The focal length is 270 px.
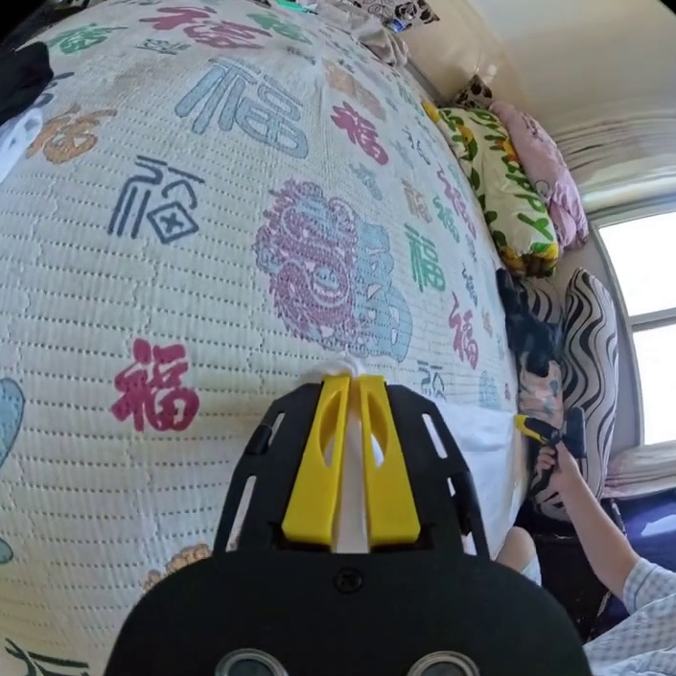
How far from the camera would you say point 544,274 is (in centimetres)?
100.5

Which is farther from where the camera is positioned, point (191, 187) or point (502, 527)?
point (502, 527)

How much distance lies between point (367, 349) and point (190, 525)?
182 millimetres

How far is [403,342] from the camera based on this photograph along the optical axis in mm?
267

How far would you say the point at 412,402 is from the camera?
0.10 meters

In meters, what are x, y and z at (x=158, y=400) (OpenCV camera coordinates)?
(-0.091, 0.029, 0.116)

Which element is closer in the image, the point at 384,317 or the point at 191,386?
the point at 191,386

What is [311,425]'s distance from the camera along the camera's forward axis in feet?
0.30

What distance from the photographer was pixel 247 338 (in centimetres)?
15.9

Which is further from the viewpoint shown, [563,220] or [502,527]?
[563,220]

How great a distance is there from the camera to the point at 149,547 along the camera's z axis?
0.289 ft

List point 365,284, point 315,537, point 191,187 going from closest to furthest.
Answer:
point 315,537
point 191,187
point 365,284

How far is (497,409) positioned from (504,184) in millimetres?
936

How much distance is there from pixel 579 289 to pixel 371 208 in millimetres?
1059

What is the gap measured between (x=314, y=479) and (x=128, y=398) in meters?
0.10

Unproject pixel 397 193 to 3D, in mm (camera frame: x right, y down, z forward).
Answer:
(83, -212, 356)

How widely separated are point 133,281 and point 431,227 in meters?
0.41

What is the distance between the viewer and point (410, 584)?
0.124 feet

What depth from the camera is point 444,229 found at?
44.1cm

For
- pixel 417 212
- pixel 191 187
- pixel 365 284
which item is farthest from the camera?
pixel 417 212

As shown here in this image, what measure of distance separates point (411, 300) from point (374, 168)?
198mm

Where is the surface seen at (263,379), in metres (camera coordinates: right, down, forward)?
(-0.046, 0.025, 0.160)

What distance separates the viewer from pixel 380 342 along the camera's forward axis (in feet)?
0.79
